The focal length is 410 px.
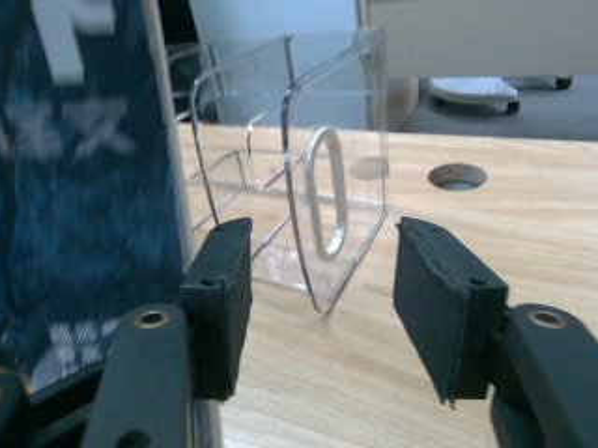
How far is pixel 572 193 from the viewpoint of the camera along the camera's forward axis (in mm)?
319

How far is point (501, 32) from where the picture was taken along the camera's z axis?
1.242 metres

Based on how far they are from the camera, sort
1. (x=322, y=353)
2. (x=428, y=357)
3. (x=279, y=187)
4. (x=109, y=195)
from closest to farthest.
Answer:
(x=428, y=357) → (x=109, y=195) → (x=322, y=353) → (x=279, y=187)

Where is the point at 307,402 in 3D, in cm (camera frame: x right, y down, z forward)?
(0.4, 9.4, 21.3)

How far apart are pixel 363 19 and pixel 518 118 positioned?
0.818 metres

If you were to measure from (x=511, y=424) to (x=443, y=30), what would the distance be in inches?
58.38

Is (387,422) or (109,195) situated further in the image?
(387,422)

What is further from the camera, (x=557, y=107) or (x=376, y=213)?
(x=557, y=107)

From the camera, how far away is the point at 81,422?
0.061m

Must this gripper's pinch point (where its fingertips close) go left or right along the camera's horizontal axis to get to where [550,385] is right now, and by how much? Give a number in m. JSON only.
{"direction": "right", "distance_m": 0.026}

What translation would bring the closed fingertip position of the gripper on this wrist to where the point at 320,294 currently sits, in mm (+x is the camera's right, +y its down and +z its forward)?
(6, 35, 130)

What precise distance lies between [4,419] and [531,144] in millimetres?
439

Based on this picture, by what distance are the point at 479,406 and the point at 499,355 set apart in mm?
153

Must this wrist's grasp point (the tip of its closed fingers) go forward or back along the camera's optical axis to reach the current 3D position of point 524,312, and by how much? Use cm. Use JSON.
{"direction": "back", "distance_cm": 4.5}

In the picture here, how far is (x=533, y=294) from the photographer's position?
245mm

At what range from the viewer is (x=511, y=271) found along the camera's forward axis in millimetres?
262

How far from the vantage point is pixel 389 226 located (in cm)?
32.4

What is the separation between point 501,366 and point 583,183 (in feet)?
1.077

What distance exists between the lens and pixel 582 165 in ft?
1.143

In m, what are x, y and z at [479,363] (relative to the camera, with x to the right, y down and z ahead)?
(0.032, 0.025, 0.073)

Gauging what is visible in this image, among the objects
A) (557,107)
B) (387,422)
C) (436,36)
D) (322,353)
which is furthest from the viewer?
(557,107)

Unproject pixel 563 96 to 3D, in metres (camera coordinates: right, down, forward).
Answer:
(1.178, -0.571, 1.821)

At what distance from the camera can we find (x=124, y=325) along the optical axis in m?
0.065

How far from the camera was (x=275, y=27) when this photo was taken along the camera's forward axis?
1.570m

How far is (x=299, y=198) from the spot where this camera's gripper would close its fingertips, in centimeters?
9.1

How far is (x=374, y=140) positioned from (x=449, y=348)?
226 millimetres

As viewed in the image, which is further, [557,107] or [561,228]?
[557,107]
